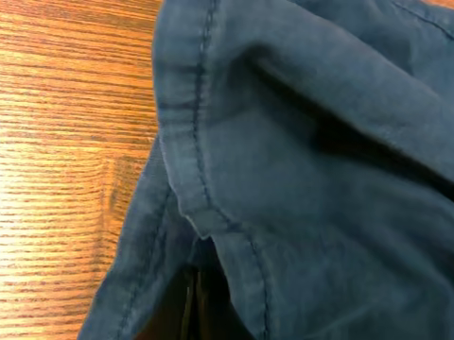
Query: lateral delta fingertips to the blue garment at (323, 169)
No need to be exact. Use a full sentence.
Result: To be in line with the blue garment at (323, 169), the fingertips should slide 2 inches to the right.
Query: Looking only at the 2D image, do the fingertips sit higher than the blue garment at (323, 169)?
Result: No.
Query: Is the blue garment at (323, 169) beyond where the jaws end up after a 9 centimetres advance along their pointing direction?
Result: No
